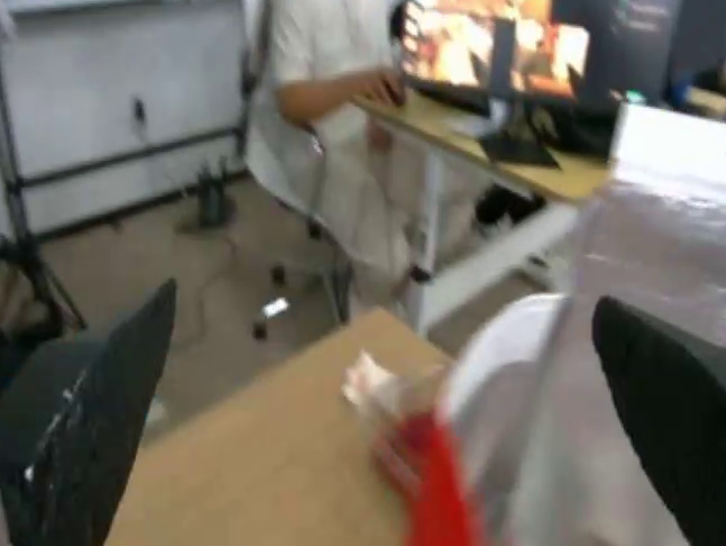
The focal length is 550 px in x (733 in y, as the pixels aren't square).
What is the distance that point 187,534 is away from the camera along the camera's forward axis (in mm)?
495

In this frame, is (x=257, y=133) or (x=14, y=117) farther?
(x=14, y=117)

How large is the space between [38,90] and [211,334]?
1183 millimetres

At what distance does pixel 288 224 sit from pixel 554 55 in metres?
1.872

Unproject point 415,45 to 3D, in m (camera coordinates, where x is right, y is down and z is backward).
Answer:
(0.121, -0.395, -1.301)

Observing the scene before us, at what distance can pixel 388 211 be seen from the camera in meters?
1.770

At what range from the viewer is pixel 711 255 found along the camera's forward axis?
300mm

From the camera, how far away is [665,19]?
1.236m

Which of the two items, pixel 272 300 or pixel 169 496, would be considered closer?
pixel 169 496

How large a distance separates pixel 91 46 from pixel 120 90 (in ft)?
0.672

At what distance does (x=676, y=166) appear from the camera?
1.026 feet

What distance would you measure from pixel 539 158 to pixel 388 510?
36.96 inches

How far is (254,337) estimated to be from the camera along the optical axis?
2.190 m

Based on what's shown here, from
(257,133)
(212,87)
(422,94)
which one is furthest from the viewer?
(212,87)

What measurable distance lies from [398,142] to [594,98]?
674mm

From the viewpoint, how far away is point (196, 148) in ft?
9.891

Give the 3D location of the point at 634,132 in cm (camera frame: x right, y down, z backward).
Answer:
(15.2, -5.9, -31.5)

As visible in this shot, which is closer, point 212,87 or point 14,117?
point 14,117

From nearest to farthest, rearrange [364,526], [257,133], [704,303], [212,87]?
1. [704,303]
2. [364,526]
3. [257,133]
4. [212,87]

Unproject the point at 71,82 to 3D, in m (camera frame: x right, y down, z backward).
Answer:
(-1.354, -0.661, -2.503)

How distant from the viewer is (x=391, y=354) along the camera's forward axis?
73.1 centimetres

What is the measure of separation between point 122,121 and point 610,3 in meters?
2.300

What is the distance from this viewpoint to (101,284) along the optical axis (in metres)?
2.381
